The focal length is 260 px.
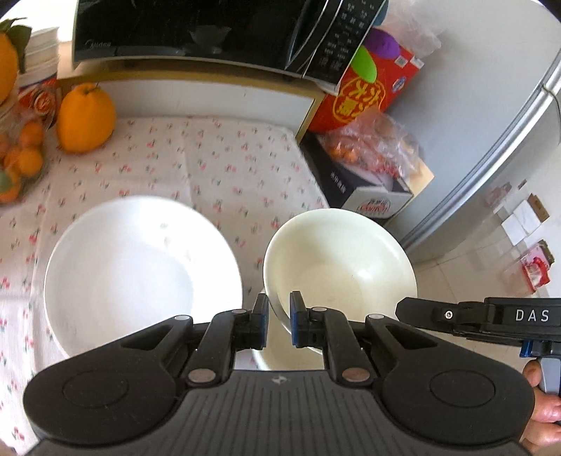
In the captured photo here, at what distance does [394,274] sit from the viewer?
18.0 cm

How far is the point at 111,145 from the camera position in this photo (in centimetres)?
30.9

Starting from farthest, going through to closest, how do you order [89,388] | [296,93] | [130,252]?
[296,93] → [130,252] → [89,388]

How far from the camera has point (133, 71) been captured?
309 millimetres

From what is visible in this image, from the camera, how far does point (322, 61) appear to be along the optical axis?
1.193 ft

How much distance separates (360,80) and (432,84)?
25.6 cm

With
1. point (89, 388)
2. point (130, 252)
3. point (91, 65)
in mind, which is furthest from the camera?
point (91, 65)

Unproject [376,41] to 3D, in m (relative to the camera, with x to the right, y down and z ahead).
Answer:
(0.186, -0.375, 0.367)

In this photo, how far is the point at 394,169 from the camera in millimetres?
625

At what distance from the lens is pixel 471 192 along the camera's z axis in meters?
0.551

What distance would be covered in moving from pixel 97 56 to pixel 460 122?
2.680 ft

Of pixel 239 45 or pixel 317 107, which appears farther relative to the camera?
pixel 317 107

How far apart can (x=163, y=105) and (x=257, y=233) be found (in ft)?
0.959

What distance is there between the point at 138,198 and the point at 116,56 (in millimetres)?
231

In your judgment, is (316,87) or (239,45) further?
(316,87)

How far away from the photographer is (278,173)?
39.7cm

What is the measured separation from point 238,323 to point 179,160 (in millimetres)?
305

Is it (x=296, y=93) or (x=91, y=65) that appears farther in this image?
(x=296, y=93)

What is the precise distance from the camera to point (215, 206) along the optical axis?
31.7cm

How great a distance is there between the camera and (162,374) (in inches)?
2.23

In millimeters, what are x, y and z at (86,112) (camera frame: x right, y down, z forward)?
(-243, -158, 234)

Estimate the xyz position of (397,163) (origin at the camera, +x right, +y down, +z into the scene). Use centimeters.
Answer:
(30.1, -18.8, 59.4)

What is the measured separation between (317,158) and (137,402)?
0.712 metres
